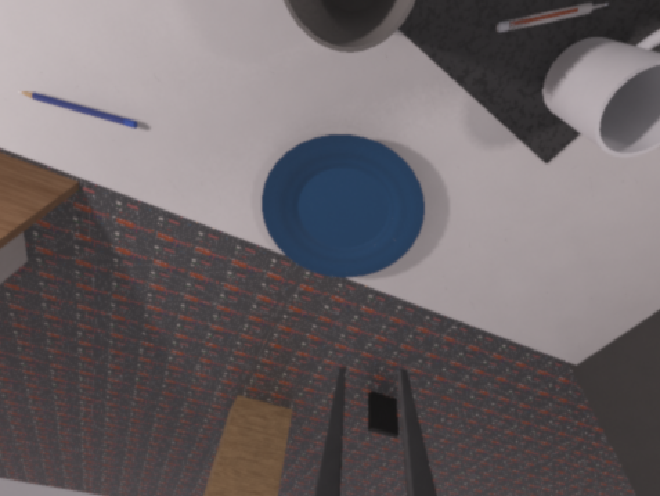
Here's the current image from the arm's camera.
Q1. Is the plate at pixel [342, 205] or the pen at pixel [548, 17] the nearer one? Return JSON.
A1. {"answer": "pen"}

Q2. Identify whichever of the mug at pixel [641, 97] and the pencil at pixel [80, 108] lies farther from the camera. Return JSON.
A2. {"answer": "pencil"}

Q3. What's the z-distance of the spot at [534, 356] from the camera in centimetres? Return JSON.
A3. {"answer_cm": 173.8}

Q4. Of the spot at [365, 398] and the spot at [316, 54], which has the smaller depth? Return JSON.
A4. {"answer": "spot at [316, 54]"}

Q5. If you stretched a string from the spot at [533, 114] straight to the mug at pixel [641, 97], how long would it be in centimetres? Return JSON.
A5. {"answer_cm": 8.4}

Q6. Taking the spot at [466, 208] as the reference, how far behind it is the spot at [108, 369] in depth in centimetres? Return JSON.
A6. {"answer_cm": 164.5}

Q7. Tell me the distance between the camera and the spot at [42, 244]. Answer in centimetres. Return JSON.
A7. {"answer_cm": 155.0}

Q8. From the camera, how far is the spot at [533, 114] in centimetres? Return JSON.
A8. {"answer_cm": 35.2}

